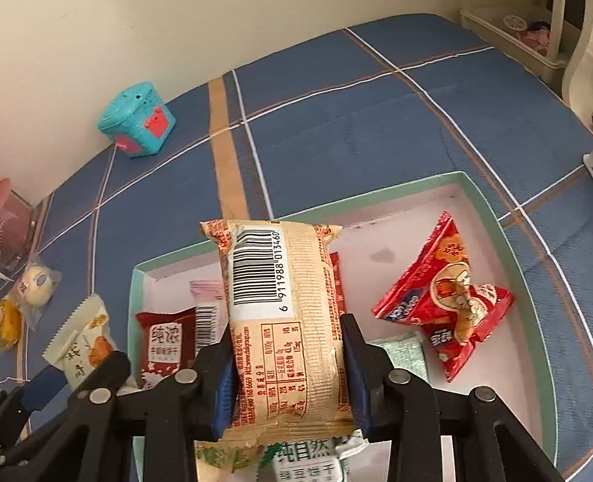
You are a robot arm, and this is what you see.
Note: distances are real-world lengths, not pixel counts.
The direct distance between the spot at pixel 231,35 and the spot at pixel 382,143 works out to 31.0 centimetres.
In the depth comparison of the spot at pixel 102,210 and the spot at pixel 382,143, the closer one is the spot at pixel 382,143.
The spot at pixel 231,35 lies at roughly 36.7 centimetres from the camera.
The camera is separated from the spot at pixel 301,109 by 31.1 centimetres.
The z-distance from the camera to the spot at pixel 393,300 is 15.2 centimetres.
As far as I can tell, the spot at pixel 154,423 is 5.3 centimetres from the camera.
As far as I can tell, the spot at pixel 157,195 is 31.6 centimetres from the camera.
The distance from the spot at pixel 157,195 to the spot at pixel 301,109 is 19.5 centimetres.
